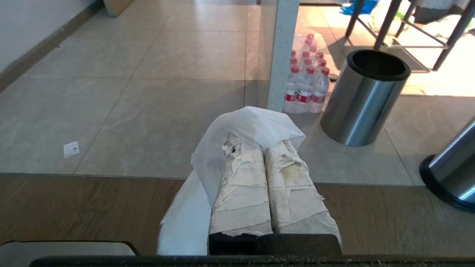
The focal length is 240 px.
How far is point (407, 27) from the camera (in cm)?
177.1
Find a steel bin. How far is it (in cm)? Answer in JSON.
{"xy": [362, 99], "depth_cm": 84.8}
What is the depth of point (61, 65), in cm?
142.5
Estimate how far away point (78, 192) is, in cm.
84.6
